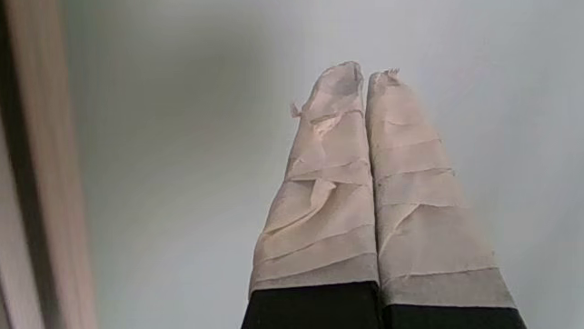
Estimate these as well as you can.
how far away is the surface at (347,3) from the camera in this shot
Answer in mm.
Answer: ~217mm.
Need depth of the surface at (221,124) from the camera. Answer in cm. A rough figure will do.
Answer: ~24cm.
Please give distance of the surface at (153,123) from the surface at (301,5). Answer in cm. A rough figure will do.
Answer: ~7cm.
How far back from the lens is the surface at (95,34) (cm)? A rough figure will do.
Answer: ~21cm.
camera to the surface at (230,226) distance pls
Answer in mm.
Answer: ~286mm.
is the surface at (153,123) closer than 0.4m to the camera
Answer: Yes.
